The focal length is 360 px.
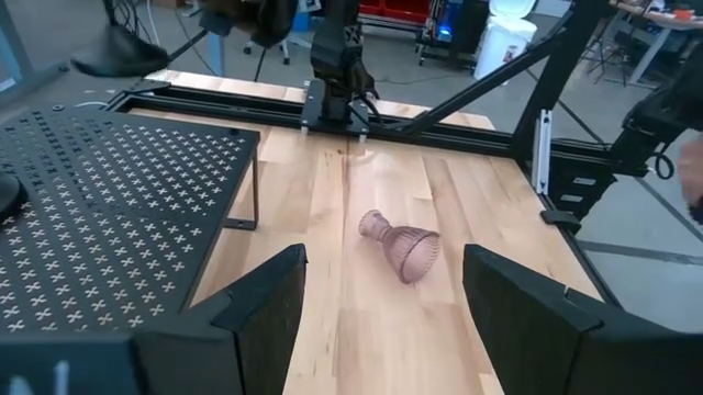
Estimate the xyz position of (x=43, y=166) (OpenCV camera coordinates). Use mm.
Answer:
(-245, -27, 277)

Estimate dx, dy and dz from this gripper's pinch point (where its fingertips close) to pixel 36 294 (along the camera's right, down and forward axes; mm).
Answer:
(-186, 33, 85)

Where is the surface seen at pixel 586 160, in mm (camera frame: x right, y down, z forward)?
(451, -78, 687)

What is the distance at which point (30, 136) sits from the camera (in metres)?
0.301

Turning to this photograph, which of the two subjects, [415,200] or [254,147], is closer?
[254,147]

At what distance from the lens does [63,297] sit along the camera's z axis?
0.195 meters

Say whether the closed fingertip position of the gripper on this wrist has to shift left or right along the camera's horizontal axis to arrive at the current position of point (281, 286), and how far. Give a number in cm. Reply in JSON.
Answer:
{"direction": "left", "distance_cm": 2.6}

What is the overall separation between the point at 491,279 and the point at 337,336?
0.956 ft

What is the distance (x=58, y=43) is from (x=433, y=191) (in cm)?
334.0

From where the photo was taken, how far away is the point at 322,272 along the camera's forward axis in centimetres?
40.8

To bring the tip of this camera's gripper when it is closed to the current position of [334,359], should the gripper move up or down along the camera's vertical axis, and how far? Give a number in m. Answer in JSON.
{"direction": "down", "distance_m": 0.130}

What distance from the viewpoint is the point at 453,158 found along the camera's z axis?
658 mm

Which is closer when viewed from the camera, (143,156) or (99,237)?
(99,237)

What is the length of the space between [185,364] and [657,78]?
5888mm

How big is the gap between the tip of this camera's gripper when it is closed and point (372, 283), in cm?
30.9

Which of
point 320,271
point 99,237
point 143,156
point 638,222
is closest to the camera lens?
point 99,237

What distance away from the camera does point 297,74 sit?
9.899ft

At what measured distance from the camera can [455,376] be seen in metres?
0.337

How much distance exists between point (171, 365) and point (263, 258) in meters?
0.383

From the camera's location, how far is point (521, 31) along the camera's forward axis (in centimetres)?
316.9

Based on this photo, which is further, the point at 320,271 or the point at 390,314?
the point at 320,271

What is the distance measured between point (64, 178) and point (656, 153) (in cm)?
91.3

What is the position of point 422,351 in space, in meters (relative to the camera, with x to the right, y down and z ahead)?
(0.067, 0.150, 0.352)

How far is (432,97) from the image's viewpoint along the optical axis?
3.001 metres

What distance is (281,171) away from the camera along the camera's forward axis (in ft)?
1.788

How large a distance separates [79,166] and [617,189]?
9.152 ft

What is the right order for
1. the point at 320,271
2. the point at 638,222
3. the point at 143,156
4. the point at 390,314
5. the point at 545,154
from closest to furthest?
1. the point at 143,156
2. the point at 390,314
3. the point at 320,271
4. the point at 545,154
5. the point at 638,222
